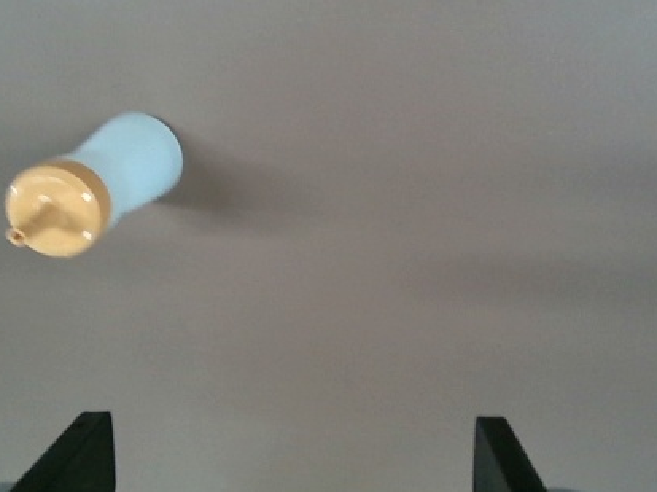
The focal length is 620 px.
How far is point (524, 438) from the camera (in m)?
0.562
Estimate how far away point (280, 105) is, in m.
0.482
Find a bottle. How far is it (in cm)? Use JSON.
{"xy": [72, 198], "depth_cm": 34.4}
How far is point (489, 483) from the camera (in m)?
0.133
